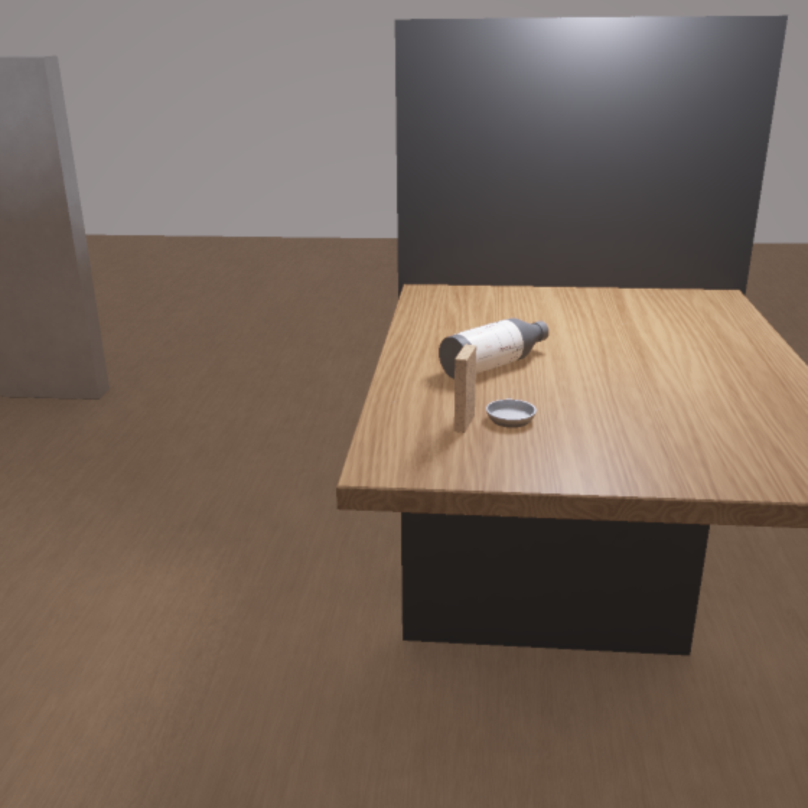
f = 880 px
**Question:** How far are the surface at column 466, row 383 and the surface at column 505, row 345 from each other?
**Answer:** ~206 millimeters

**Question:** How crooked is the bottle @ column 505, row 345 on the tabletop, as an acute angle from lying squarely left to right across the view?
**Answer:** ~39 deg

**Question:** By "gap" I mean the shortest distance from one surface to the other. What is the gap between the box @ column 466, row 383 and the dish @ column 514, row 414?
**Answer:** ~15 millimeters

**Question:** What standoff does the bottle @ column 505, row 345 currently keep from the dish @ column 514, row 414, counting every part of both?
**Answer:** ~92 millimeters

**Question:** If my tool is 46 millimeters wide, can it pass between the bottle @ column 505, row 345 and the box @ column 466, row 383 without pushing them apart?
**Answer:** yep

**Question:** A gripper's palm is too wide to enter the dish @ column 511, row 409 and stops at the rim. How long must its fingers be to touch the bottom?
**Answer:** ~11 millimeters

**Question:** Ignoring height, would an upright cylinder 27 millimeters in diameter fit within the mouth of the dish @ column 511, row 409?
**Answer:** yep

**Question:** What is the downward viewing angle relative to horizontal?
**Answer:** ~24 deg

